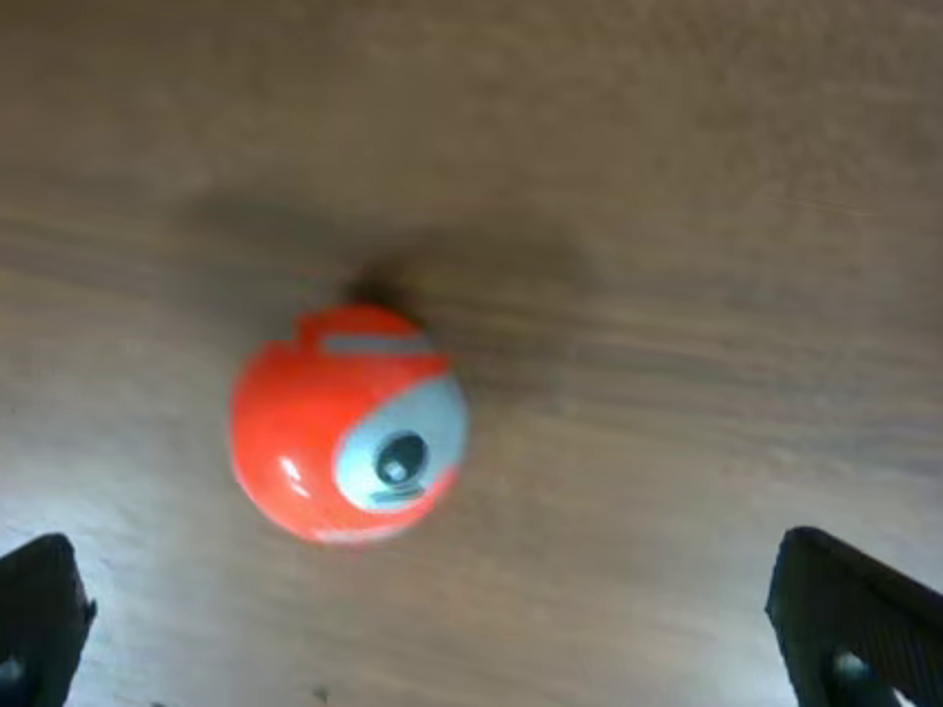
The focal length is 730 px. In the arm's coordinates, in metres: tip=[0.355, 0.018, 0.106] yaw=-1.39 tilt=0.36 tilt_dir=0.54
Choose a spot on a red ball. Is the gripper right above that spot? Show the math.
Red ball: at (352, 412)
Going straight down, the gripper lands at: (485, 381)
Offset right in the picture: about -0.026 m
Offset up in the picture: about 0.005 m, ignoring height (the point only appears below the landing spot because of the viewpoint)
Picture right, in the arm's axes = (cos(yaw), sin(yaw)) = (cos(-1.39), sin(-1.39)) = (0.180, -0.984)
Picture up, in the arm's axes = (-sin(yaw), cos(yaw)) = (0.984, 0.180)
Move = offset right * picture right + offset up * picture up = -0.026 * (0.180, -0.984) + 0.005 * (0.984, 0.180) = (0.000, 0.026) m
Goal = tip + move = (0.355, 0.018) + (0.000, 0.026) = (0.355, 0.044) m
Distance to move = sqrt(0.000^2 + 0.026^2) = 0.026 m
Lined up (within 0.02 m)? 0.026 >= 0.02, so no
